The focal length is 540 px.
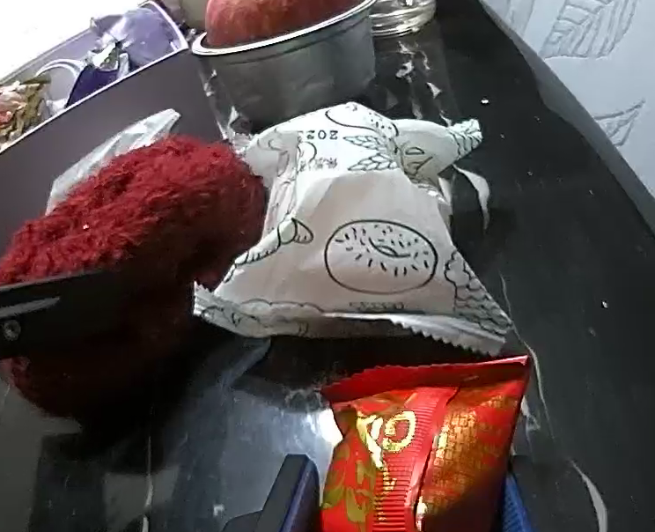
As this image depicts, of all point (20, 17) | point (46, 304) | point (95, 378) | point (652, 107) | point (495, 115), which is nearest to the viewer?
point (46, 304)

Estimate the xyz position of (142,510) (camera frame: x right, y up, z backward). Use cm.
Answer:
(-5.6, -6.9, -14.1)

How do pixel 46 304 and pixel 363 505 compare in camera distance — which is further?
pixel 46 304

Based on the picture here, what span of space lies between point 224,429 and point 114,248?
0.062m

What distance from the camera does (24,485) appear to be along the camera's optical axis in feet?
0.518

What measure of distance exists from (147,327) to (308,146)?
73mm

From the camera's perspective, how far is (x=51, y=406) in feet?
0.511

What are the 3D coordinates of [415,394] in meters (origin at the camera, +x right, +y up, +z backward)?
(0.018, -0.027, -0.110)

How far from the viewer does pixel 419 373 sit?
114mm

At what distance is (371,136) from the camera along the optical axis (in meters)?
0.149

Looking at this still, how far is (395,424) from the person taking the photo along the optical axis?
0.339 feet

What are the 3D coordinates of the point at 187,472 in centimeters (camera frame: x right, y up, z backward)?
(-4.2, -5.8, -14.6)

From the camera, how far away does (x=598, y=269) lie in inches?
6.28

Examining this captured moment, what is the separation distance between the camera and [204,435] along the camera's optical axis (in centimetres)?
15.4

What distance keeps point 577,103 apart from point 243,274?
0.191 metres

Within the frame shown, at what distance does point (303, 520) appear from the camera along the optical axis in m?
0.097

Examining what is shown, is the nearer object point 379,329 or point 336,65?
point 379,329

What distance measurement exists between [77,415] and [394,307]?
0.387 feet

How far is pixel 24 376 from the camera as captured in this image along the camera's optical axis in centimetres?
14.8

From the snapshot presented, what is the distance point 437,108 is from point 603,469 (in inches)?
7.57

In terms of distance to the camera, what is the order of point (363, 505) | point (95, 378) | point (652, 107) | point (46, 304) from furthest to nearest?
point (652, 107), point (95, 378), point (46, 304), point (363, 505)

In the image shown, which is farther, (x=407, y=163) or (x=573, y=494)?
(x=407, y=163)

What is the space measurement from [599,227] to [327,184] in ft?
0.327
